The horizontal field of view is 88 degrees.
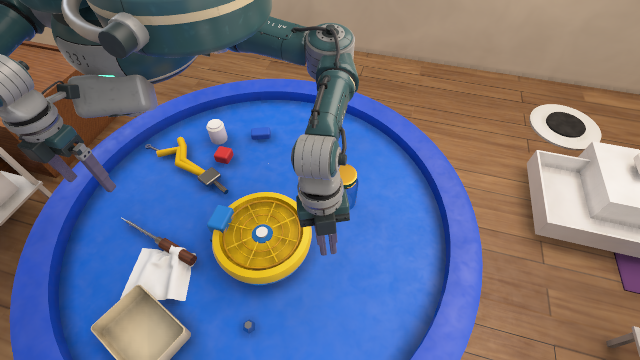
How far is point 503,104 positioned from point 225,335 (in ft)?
7.98

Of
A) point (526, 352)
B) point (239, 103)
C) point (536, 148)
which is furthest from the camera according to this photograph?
point (536, 148)

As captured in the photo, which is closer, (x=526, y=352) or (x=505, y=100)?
(x=526, y=352)

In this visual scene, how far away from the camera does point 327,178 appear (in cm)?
44.7

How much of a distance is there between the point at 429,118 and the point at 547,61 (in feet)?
3.44

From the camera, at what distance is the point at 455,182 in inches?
39.51

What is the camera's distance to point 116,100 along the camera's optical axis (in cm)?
64.4

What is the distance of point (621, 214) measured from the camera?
5.498 feet

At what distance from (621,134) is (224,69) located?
288.4 centimetres

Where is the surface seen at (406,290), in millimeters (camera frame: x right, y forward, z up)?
(221, 854, -283)

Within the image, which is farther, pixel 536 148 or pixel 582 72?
pixel 582 72

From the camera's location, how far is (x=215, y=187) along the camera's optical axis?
1.06m

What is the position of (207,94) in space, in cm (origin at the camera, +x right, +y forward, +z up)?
(-42.8, 127.0, 32.6)

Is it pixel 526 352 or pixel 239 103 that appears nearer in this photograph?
pixel 239 103

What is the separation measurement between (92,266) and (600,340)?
197.1 cm

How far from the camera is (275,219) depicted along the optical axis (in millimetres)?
917

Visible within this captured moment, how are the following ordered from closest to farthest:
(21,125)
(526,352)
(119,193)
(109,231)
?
(21,125) < (109,231) < (119,193) < (526,352)

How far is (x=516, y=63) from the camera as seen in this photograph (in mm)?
2560

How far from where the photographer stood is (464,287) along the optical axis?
0.81 m

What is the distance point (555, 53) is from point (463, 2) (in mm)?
784

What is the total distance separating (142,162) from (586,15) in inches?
109.61

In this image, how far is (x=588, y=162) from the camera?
1870mm

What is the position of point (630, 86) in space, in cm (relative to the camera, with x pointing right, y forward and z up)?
(228.9, 245.9, 68.9)
